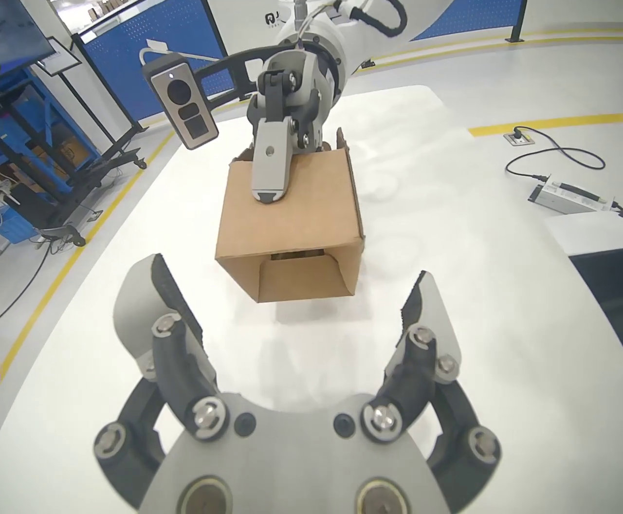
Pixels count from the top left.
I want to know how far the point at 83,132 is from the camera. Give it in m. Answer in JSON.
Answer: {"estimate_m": 2.322}
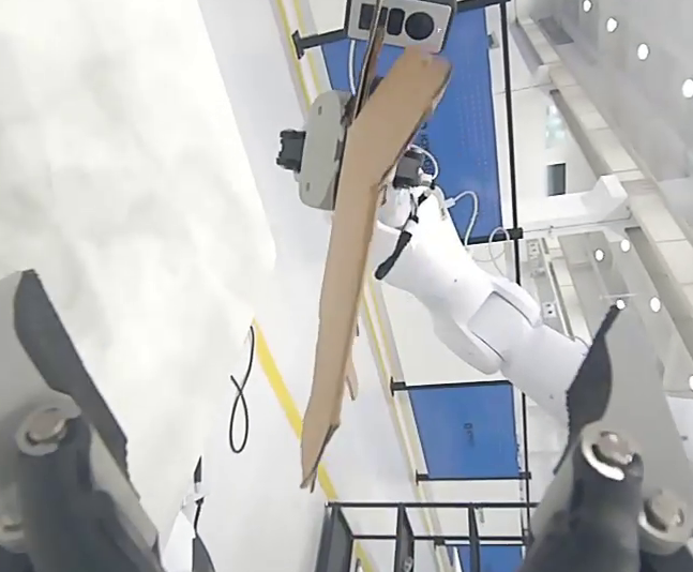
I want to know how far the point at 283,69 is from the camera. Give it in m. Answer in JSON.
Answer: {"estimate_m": 2.698}
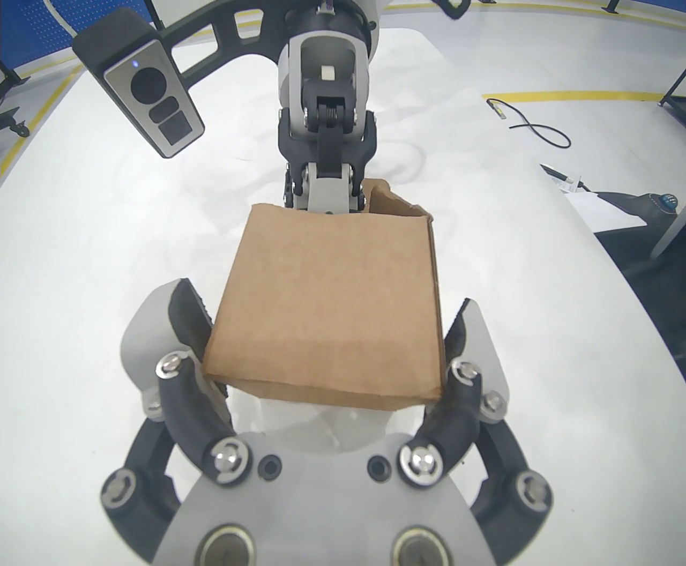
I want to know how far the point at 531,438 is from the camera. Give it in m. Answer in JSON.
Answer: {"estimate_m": 0.139}
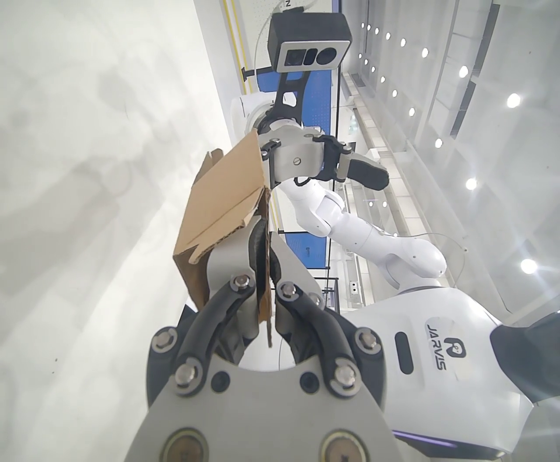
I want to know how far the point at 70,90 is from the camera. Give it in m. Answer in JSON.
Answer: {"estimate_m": 0.194}
